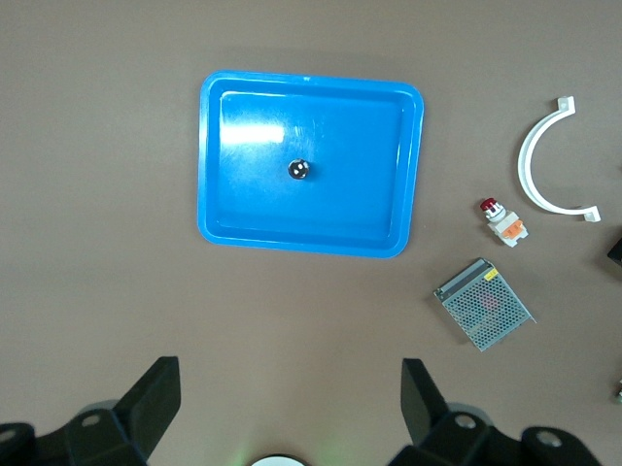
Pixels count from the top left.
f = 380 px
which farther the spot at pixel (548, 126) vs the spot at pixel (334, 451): The spot at pixel (334, 451)
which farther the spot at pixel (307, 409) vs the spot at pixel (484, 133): The spot at pixel (307, 409)
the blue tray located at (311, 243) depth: 23.6 in
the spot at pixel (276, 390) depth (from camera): 26.5 in
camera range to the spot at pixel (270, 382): 26.4 in
